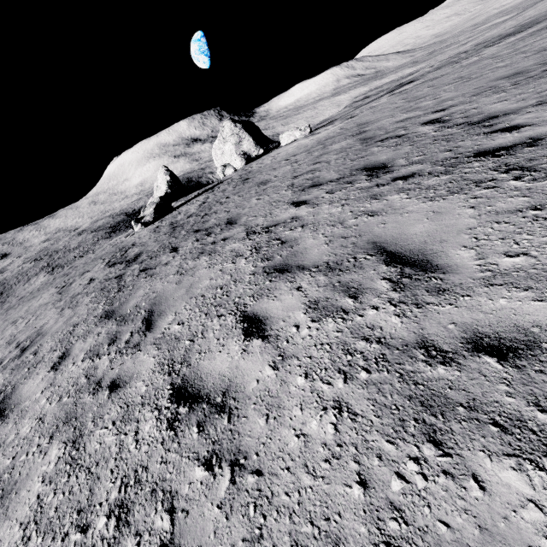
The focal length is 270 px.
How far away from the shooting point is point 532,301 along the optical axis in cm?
211

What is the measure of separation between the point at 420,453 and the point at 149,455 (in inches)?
88.2

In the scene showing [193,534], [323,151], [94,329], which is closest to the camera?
[193,534]

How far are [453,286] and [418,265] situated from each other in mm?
492

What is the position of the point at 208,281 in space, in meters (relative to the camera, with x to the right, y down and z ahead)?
(-1.19, 0.15, 5.03)

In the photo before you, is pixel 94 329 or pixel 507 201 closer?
pixel 507 201

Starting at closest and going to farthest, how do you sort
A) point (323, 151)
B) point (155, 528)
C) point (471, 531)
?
point (471, 531), point (155, 528), point (323, 151)

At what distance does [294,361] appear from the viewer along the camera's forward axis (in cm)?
263

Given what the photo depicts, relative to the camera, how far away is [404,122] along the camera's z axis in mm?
9094

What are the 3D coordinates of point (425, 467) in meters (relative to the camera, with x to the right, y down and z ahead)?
(0.88, 1.12, 1.58)

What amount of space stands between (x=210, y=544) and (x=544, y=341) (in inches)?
101

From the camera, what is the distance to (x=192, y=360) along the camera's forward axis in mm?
3316

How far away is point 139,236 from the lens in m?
15.5

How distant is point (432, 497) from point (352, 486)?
1.41ft

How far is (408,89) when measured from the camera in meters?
16.5

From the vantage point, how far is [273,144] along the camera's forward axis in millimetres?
33125

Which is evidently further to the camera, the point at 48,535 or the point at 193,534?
the point at 48,535

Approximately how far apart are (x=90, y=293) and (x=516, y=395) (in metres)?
9.64

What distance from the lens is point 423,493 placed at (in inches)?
58.8

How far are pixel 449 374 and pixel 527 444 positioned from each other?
1.70ft

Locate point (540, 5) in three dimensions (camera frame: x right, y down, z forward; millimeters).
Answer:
(19363, -19425, 19828)

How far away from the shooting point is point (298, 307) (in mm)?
3264
